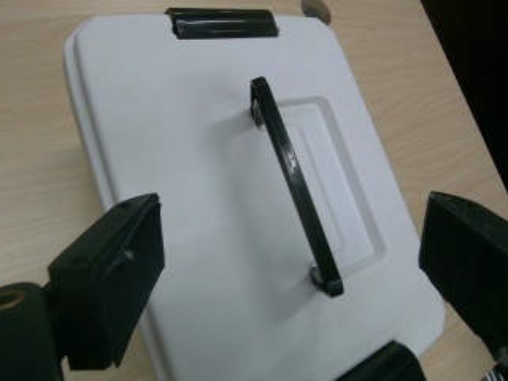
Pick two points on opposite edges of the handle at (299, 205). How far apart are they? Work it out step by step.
Real size ~ 10.8 cm
Opposite edges: (253, 79), (333, 297)
Size in the image = sqrt((333 - 253)**2 + (297 - 79)**2) = 232 px
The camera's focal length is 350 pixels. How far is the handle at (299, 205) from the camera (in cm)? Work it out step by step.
Depth = focal length * real size / size in the image = 350 * 10.8 / 232 = 16.3 cm
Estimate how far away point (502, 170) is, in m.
0.599
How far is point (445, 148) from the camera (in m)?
0.505
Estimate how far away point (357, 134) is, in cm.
23.0
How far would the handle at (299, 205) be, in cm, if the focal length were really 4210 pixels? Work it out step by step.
Depth = focal length * real size / size in the image = 4210 * 10.8 / 232 = 196.0 cm
